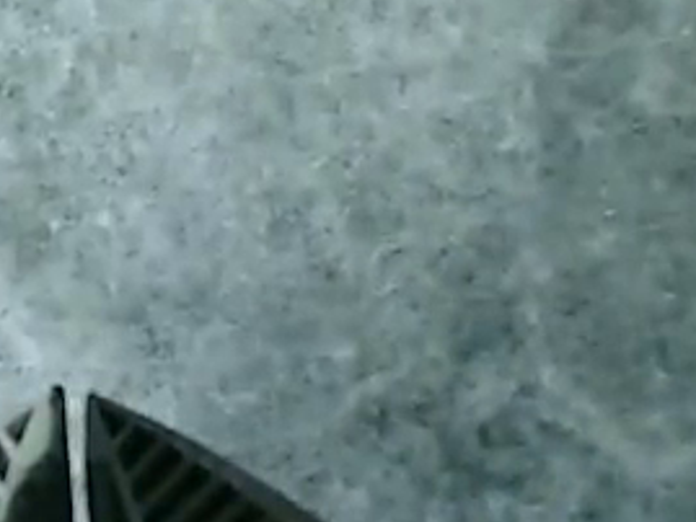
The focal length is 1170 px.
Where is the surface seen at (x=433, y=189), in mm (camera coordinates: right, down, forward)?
(10, -9, 146)

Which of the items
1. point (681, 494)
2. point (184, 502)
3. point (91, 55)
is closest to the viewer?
point (184, 502)

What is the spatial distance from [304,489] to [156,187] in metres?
0.044

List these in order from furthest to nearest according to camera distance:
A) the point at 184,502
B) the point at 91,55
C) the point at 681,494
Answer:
the point at 91,55 > the point at 681,494 > the point at 184,502

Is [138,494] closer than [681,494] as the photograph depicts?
Yes

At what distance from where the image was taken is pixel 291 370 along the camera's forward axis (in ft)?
0.478

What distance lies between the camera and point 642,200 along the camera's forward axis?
14.2 cm

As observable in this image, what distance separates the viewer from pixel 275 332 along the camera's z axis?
14.7 cm

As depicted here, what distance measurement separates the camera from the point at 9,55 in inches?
6.27

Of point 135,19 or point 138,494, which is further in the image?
point 135,19

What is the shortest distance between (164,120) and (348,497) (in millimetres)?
54

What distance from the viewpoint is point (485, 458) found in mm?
141

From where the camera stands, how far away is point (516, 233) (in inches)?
5.65

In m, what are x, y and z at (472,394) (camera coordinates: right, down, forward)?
(0.014, 0.016, 0.142)

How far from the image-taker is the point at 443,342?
14.3 cm

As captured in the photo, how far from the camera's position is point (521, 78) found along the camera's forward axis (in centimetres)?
14.6

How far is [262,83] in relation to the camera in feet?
0.498

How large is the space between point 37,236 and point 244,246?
29mm

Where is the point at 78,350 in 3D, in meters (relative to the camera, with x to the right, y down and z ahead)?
(-0.035, 0.012, 0.151)

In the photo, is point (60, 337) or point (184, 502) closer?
point (184, 502)

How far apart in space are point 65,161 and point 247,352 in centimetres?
3.7

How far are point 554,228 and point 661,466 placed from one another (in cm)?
2.9
